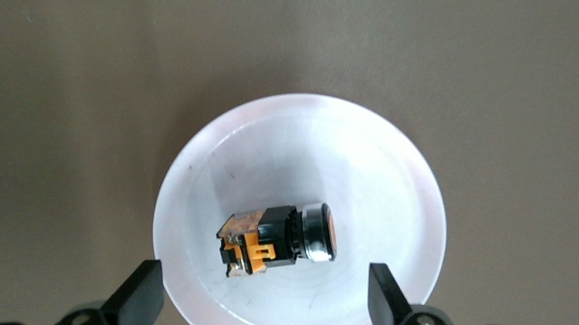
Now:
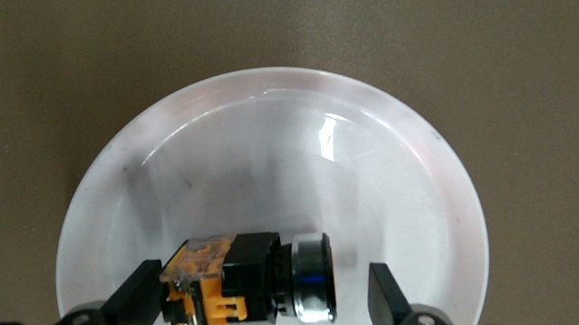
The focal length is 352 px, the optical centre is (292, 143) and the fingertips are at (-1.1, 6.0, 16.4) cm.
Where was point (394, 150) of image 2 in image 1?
[375, 146]
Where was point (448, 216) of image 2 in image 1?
[417, 190]
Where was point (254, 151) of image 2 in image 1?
[275, 151]
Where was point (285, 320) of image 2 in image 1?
[301, 261]
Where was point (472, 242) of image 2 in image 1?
[435, 207]
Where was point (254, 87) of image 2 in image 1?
[272, 108]
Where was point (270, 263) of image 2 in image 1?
[288, 223]
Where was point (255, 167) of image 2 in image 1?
[276, 162]
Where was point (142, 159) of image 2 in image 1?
[201, 160]
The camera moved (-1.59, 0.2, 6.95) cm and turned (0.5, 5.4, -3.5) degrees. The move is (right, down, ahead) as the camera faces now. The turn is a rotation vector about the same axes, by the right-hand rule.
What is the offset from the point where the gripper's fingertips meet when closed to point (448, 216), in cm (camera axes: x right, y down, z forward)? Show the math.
In image 1: (417, 190)
Lens distortion: small
Corrected for the turn = (417, 190) rotated by (-0.5, -5.4, 3.5) degrees = (378, 198)
Shift in x = 378 - 448 = -70 px
Pixels from centre = 378 - 292 = 86 px
Depth = (focal length * move right - pixels from centre * move ahead) / shift = (352 * (-1.59) - 86 * 6.95) / (-70) = (-559.68 - 597.7) / (-70) = -1157.38 / (-70) = 16.5 cm
Right of the camera = (x - centre x) * depth / focal length = (448 - 292) * 16.5 / 352 = 7.3 cm
Down from the camera = (y - centre y) * depth / focal length = (216 - 143) * 16.5 / 352 = 3.4 cm
From the fingertips = (right, down, depth) - fingertips = (7.3, 3.4, 16.5) - (-1.1, 6.0, 16.4) = (8.4, -2.6, 0.1) cm
Between the fingers? no
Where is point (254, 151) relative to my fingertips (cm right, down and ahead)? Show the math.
In image 1: (275, 151)
Lens distortion: small
Corrected for the turn = (275, 151) rotated by (-0.5, -5.4, 3.5) degrees = (241, 152)
Shift in x = 241 - 254 = -13 px
Pixels from centre = 241 - 292 = -51 px
Depth = (focal length * move right - pixels from centre * move ahead) / shift = (352 * (-1.59) - (-51) * 6.95) / (-13) = (-559.68 - (-354.45)) / (-13) = -205.23 / (-13) = 15.8 cm
Right of the camera = (x - centre x) * depth / focal length = (254 - 292) * 15.8 / 352 = -1.7 cm
Down from the camera = (y - centre y) * depth / focal length = (151 - 143) * 15.8 / 352 = 0.4 cm
From the fingertips = (right, down, depth) - fingertips = (-1.7, 0.4, 15.8) - (-1.1, 6.0, 16.4) = (-0.6, -5.6, -0.6) cm
Between the fingers? no
